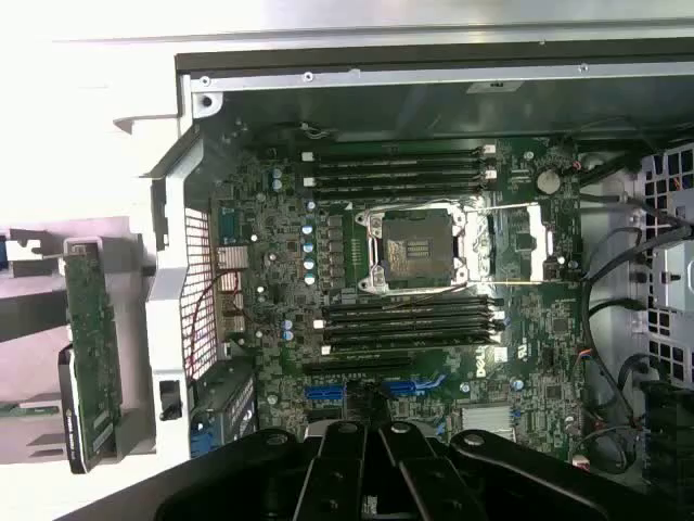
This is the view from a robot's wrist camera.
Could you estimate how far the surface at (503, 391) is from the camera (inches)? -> Roughly 14.5 in from the viewpoint.
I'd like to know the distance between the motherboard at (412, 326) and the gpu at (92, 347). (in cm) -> Looks like 24.8 cm.
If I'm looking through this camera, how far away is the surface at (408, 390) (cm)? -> That's 36.0 cm.
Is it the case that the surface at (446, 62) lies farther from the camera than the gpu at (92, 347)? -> No
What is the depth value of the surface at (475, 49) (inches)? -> The camera is 8.2 in from the surface at (475, 49).
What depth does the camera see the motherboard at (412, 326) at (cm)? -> Estimated at 36.1 cm.
